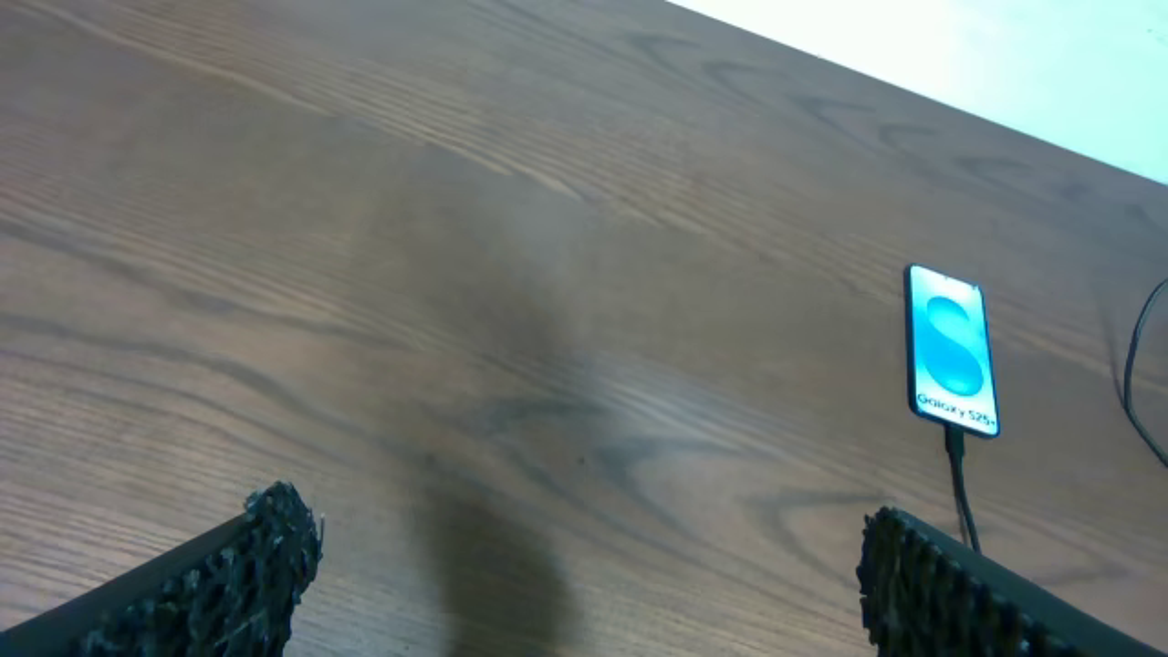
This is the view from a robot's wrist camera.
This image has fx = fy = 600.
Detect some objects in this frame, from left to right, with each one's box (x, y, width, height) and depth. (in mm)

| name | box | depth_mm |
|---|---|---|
| smartphone | [905, 265, 95, 173] | 497 |
| black cable | [945, 423, 37, 132] | 461 |

